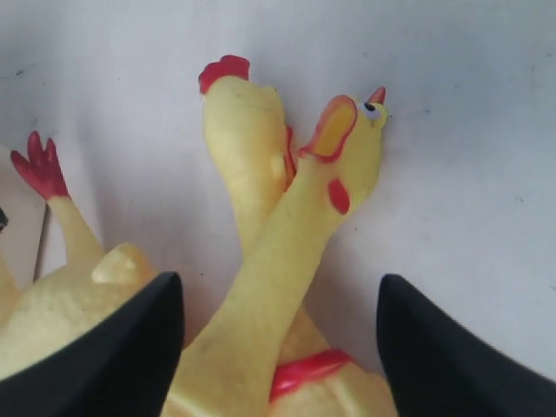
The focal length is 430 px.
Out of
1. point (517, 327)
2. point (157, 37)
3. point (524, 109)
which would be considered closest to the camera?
point (517, 327)

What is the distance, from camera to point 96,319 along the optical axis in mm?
174

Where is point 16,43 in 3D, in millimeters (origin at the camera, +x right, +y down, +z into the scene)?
(-240, -135, 400)

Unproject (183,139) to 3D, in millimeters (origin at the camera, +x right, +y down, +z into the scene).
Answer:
(-61, -33, 281)

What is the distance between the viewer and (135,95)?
31.3cm

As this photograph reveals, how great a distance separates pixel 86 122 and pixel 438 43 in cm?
25.2

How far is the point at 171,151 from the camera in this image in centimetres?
28.2

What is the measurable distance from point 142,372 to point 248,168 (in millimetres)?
117

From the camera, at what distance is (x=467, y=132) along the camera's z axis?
20.5cm

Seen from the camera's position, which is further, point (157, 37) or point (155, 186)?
point (157, 37)

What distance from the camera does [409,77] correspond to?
0.741 feet

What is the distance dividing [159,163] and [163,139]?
0.02 meters

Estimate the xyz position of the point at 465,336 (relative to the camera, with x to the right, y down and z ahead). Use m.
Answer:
(0.037, 0.029, 0.085)

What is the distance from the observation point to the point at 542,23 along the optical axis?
0.671 feet

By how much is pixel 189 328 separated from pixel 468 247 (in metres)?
0.15

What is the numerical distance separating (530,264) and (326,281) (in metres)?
0.09

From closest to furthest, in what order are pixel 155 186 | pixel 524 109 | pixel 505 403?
pixel 505 403 → pixel 524 109 → pixel 155 186

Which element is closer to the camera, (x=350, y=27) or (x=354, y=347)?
(x=354, y=347)

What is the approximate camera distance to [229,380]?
122 mm

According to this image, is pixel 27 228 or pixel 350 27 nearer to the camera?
pixel 350 27

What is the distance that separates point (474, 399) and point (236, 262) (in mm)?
182

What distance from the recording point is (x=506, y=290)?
18.1 cm

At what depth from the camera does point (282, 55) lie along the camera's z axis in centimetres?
26.6
